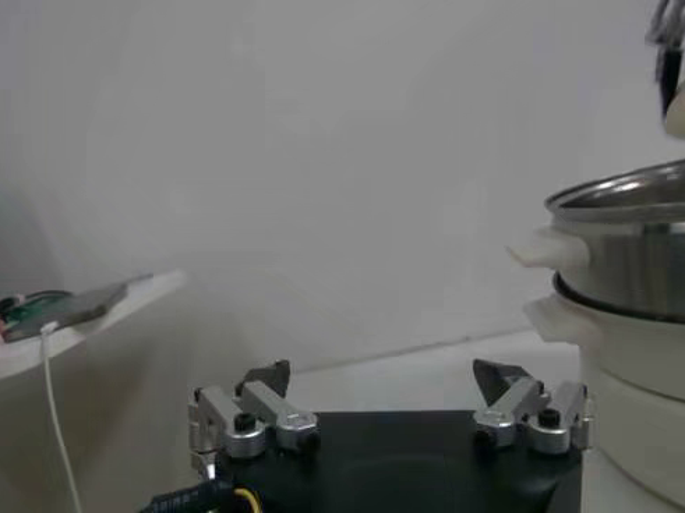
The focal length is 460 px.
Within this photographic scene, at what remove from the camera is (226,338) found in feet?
2.434

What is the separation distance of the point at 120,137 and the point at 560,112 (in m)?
0.642

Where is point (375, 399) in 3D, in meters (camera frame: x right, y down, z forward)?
(0.043, 0.182, 0.582)

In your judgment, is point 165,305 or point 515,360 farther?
point 165,305

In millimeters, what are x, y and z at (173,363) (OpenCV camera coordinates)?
(-277, 175, 759)

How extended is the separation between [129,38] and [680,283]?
734 mm

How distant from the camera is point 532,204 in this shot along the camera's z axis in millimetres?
654

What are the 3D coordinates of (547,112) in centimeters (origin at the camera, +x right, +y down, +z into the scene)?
(28.7, -20.1, 62.9)

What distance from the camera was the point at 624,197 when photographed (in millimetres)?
432

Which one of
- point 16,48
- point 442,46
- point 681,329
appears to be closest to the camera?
point 681,329

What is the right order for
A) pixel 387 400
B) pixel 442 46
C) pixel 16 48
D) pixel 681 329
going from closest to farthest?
1. pixel 681 329
2. pixel 387 400
3. pixel 442 46
4. pixel 16 48

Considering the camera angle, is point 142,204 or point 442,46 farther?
point 142,204

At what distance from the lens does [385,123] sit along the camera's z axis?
65.6cm

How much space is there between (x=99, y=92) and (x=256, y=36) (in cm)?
25.1

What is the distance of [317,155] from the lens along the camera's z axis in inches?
26.57

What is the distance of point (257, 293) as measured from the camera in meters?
0.723

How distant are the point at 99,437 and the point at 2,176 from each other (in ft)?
1.498

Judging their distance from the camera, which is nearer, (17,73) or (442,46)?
(442,46)

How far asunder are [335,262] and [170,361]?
1.056ft

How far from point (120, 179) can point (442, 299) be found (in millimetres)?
526

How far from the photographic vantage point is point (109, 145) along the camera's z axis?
70.5 cm

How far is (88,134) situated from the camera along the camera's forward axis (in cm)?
70.6

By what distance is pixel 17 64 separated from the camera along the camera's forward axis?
0.697 meters
